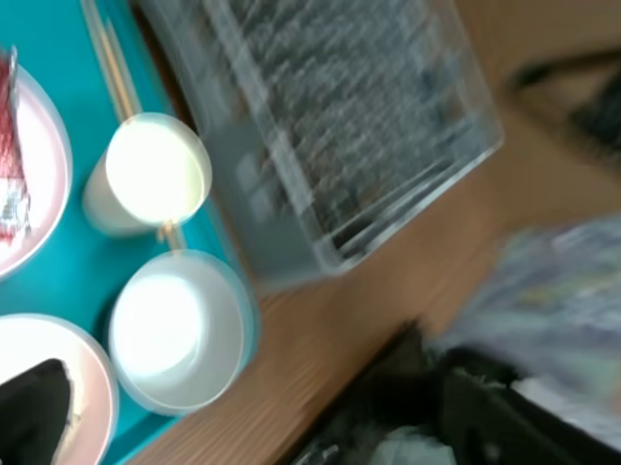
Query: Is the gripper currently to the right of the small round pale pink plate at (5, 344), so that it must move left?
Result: yes
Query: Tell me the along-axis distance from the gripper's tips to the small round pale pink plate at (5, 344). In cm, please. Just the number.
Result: 13.6
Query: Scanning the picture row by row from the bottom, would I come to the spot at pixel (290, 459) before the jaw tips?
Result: yes
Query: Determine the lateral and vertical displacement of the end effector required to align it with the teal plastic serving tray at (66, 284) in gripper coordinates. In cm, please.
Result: left 14.6; down 10.3
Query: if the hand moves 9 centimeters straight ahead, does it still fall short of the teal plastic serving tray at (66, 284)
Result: yes
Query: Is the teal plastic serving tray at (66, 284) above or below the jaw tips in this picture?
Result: above
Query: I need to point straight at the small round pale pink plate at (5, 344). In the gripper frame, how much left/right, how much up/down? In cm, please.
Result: left 16.1; down 10.8
